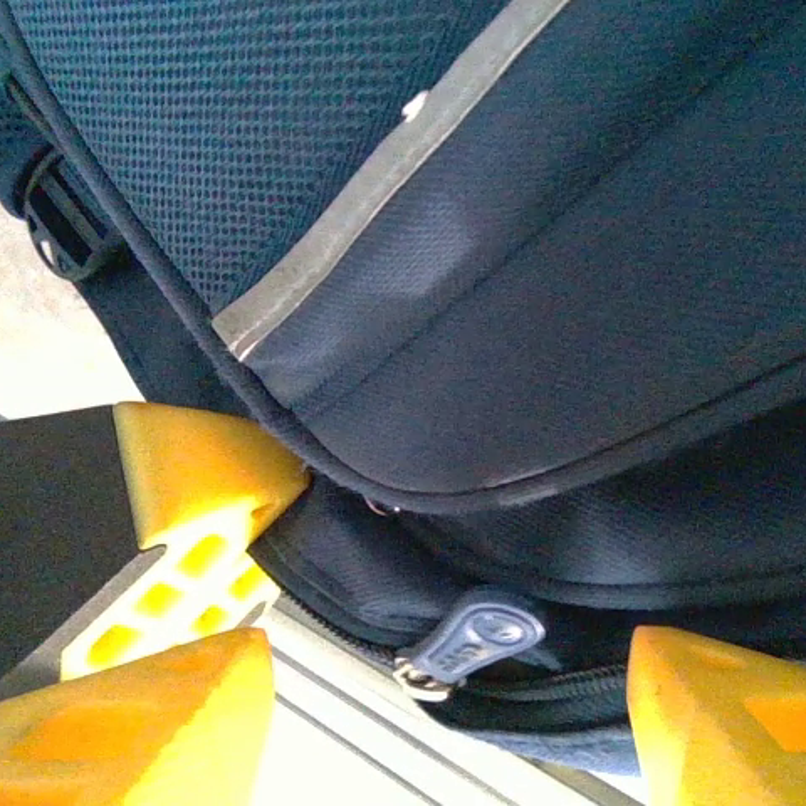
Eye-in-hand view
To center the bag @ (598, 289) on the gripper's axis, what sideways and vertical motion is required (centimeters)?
Go 1.7 cm to the right and 5.1 cm up.
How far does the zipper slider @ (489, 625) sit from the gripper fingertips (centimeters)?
The zipper slider @ (489, 625) is 1.3 cm away.
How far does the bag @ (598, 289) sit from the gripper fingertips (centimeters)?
The bag @ (598, 289) is 5.5 cm away.
